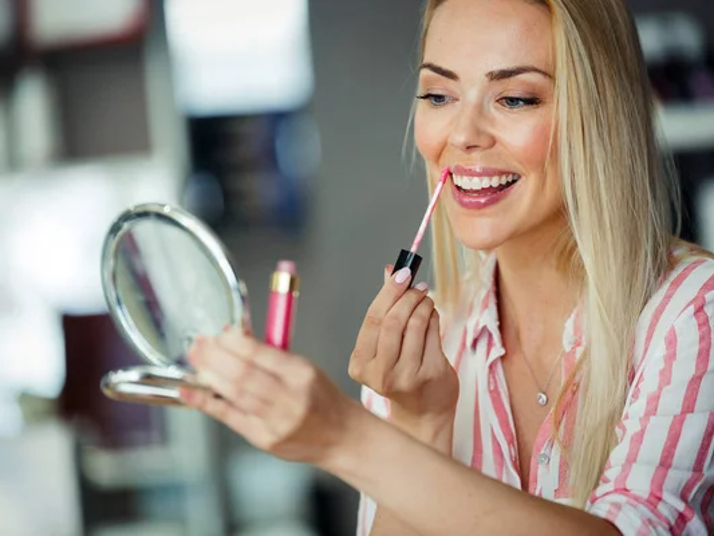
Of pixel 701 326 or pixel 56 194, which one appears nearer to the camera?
pixel 701 326

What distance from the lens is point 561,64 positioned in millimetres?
1166

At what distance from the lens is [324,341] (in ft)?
10.5

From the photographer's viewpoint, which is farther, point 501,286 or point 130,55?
point 130,55

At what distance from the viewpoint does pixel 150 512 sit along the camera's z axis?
3248mm

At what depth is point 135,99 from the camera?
10.8 ft

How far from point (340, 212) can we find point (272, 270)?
321 mm

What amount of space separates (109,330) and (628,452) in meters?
2.35

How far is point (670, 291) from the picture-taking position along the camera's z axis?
3.74 feet

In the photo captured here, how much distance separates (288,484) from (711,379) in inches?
94.3

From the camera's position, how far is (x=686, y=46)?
2872mm

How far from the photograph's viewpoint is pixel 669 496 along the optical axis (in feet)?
3.28

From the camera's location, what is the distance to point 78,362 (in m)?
3.19

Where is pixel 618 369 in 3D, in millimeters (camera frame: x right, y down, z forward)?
(267, 103, 1146)

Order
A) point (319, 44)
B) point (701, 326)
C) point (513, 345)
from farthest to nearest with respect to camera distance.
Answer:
point (319, 44), point (513, 345), point (701, 326)

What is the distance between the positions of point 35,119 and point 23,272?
1.46ft

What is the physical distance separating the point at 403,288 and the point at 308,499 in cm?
234

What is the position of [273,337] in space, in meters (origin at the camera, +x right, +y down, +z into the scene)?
(-0.06, 0.05, 0.79)

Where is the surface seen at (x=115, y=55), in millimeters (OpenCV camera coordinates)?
(-699, -615, 3273)

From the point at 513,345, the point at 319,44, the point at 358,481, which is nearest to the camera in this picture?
the point at 358,481

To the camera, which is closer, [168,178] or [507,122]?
[507,122]

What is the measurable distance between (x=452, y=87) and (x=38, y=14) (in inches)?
93.2

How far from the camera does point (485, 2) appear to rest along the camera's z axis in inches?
47.8
